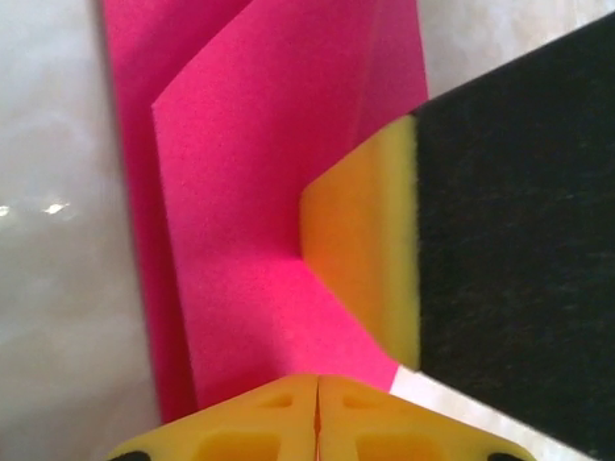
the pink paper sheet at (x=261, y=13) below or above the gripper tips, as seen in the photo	above
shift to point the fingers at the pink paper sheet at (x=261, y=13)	left 0.012 metres, then up 0.062 metres
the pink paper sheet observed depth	0.106 metres
